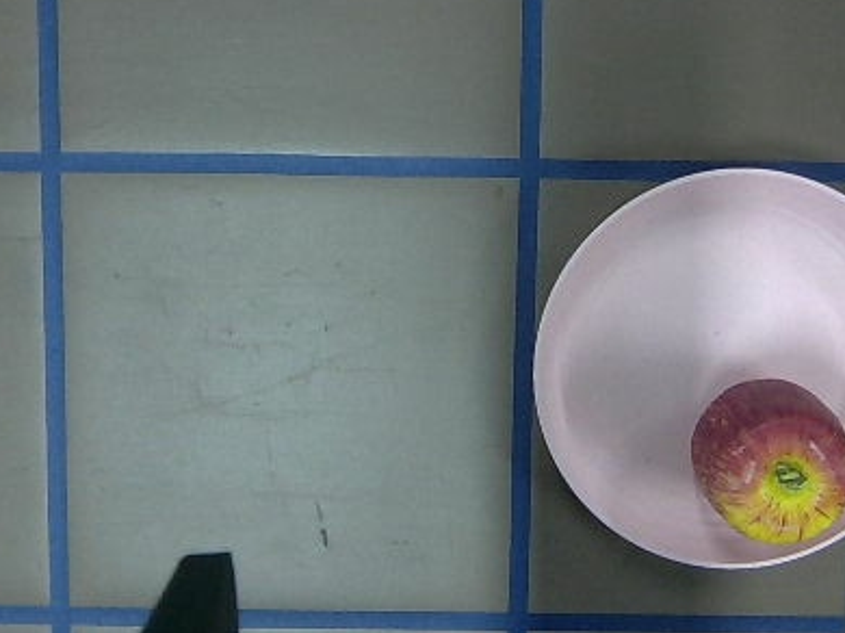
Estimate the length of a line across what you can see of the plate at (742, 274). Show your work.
Actual size ≈ 20.0 cm
Edges: (737, 170), (737, 566)
Apparent size = 566 - 170 = 396 px
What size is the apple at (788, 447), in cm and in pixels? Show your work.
Actual size ≈ 7.1 cm
Edges: (720, 515), (828, 408)
Apparent size = sqrt((828 - 720)^2 + (515 - 408)^2) = 152 px
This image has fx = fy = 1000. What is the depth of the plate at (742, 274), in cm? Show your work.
Distance = focal length * actual size / apparent size = 1000 * 20.0 / 396 = 50.5 cm
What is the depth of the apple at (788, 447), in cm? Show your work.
Distance = focal length * actual size / apparent size = 1000 * 7.1 / 152 = 46.7 cm
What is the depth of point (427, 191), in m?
0.51
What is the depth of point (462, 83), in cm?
50.3
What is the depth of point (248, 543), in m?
0.53
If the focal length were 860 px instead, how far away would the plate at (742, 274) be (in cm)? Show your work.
Distance = focal length * actual size / apparent size = 860 * 20.0 / 396 = 43.4 cm
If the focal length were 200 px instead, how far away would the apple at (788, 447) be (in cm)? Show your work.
Distance = focal length * actual size / apparent size = 200 * 7.1 / 152 = 9.3 cm
